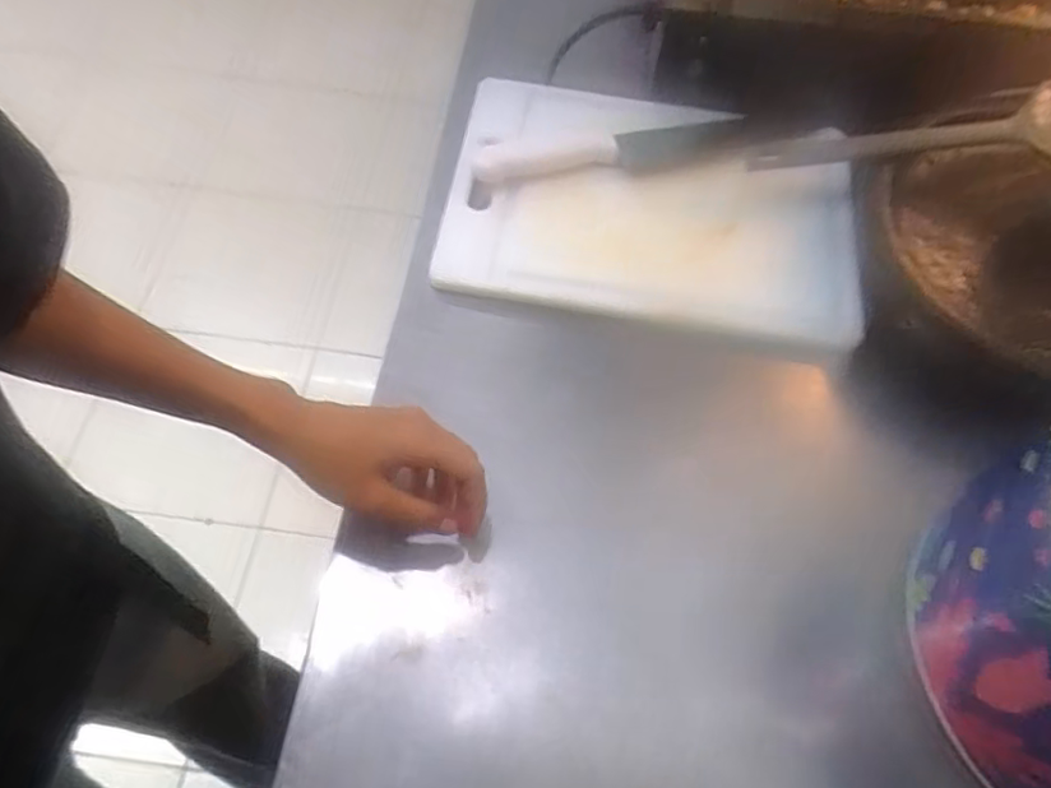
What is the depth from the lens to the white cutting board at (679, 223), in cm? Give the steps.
Edges: (447, 190), (857, 258)
Real size across the line of sight ≈ 35.7 cm
Size in pixels = √((857 − 447)² + (258 − 190)²) = 416 px
Focal length ≈ 720 px
Distance from the camera = focal length × real size ÷ size in pixels = 720 × 35.7 ÷ 416 = 61.8 cm
